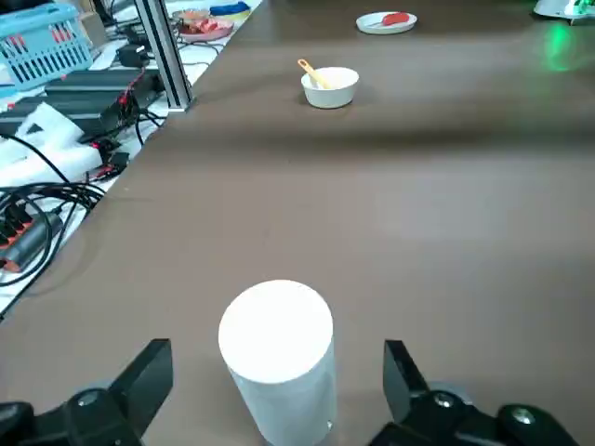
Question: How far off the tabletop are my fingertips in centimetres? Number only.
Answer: 20.0

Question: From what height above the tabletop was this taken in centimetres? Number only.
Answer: 34.3

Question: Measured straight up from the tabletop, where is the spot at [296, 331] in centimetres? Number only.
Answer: 18.0

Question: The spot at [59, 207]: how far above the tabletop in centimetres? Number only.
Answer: 1.6

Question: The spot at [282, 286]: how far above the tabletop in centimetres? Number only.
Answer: 17.9

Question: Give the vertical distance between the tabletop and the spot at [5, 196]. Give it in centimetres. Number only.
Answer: 6.9

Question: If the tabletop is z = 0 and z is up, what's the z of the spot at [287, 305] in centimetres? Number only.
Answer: 17.9

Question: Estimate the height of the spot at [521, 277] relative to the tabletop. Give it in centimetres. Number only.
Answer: 0.0

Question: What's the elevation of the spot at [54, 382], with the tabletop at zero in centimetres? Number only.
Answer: 0.0

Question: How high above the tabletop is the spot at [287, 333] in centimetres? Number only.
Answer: 18.0

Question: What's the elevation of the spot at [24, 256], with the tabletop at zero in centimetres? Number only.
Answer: 1.5

